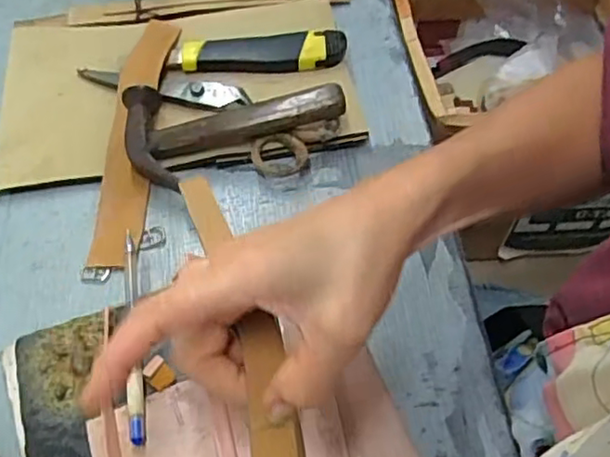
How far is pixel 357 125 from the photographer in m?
0.530

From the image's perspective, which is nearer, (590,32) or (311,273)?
(311,273)

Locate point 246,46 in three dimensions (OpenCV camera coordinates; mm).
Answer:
(-50, -155, 548)

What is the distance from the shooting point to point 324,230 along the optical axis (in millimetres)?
291

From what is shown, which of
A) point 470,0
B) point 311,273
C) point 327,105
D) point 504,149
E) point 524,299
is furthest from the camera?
point 470,0

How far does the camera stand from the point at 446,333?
43.0cm

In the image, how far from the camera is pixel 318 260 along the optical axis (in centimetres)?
27.8

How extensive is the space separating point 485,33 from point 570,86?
529 millimetres

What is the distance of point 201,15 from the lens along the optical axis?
59.6 cm

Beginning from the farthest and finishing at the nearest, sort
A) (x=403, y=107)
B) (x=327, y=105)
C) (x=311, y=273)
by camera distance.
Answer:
(x=403, y=107) > (x=327, y=105) > (x=311, y=273)

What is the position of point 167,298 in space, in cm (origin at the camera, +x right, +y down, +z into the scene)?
(-5.8, 2.9, 26.7)

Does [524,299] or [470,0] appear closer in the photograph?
[524,299]

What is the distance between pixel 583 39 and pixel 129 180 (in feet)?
2.180

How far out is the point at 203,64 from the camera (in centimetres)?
54.4

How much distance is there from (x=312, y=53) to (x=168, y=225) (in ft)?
0.627

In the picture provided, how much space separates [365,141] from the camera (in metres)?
0.519

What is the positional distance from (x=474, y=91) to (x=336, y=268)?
1.854ft

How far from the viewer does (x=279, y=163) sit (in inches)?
20.11

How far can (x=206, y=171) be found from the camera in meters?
0.509

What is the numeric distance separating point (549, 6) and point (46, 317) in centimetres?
73.9

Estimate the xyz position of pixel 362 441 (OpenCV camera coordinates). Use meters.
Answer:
(0.031, 0.116, 0.346)

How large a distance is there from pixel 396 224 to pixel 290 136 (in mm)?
221

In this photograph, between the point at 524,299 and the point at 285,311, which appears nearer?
the point at 285,311
